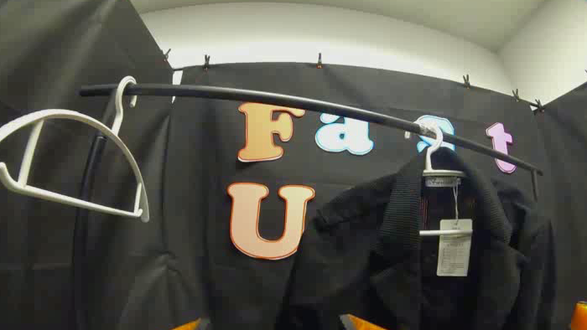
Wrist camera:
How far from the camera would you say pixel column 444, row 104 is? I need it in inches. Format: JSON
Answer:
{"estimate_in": 43.6}
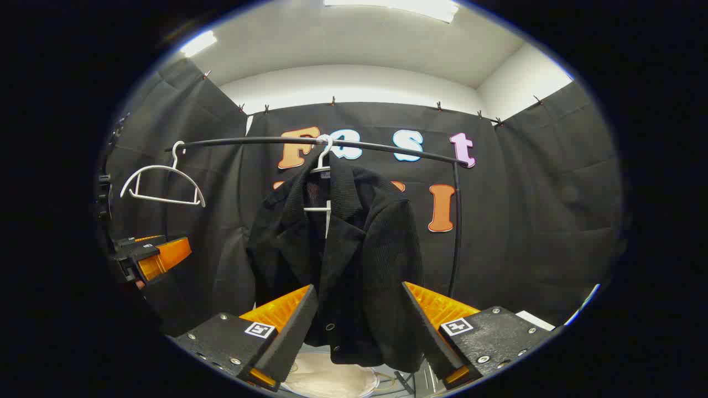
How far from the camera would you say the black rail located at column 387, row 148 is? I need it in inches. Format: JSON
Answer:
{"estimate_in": 18.0}
